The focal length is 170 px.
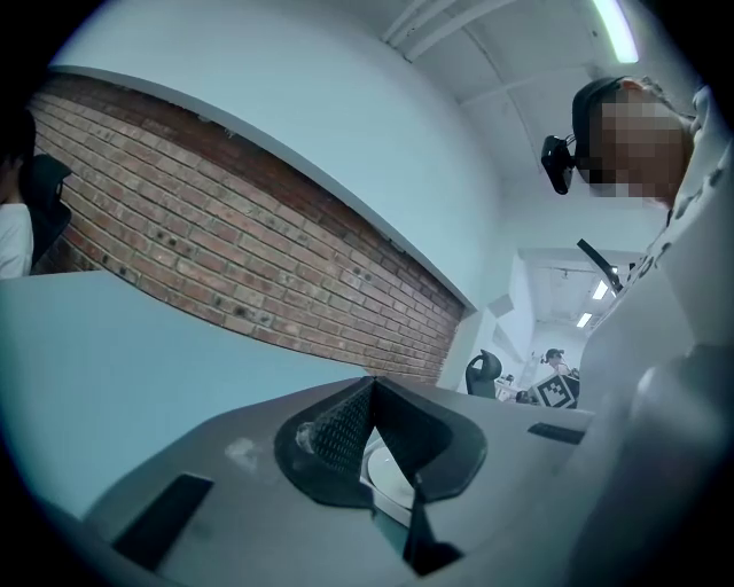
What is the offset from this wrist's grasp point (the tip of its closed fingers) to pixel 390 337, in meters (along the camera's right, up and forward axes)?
(0.113, -0.207, 0.895)

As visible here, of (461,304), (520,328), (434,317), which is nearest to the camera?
(434,317)

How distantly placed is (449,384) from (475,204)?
1.522 meters

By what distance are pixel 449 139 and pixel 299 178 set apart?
1108 millimetres

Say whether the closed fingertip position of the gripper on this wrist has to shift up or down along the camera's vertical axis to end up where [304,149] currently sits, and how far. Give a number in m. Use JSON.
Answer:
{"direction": "up", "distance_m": 0.565}

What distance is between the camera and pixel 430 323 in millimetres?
1216

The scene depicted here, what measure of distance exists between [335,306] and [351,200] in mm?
470

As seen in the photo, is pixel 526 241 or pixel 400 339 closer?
pixel 400 339

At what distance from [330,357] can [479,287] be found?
1.300 metres

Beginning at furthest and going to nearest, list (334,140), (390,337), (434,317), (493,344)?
(493,344) → (434,317) → (390,337) → (334,140)

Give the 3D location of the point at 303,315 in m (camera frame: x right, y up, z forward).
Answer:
(-0.283, -0.094, 0.705)

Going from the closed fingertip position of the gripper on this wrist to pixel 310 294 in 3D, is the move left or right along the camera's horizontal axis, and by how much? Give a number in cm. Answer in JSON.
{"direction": "left", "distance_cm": 26.2}

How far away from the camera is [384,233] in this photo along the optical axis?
0.823 meters

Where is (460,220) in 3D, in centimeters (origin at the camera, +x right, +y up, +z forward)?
(61.8, 50.1, 105.9)

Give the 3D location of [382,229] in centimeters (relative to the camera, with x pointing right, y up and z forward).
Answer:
(5.9, 30.6, 79.8)

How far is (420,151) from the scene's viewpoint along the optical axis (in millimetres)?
790

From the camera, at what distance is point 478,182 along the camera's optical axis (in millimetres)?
1201

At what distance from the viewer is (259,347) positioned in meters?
0.557

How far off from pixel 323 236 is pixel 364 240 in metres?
0.204

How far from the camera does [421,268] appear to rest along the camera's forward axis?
3.561ft

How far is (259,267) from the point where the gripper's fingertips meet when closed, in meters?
0.658

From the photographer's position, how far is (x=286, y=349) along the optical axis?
0.674 m

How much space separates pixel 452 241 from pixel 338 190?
760 mm

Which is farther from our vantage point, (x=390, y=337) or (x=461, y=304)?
(x=461, y=304)

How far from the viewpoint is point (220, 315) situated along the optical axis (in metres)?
0.522

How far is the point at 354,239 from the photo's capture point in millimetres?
798

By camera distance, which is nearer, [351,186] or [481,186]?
[351,186]
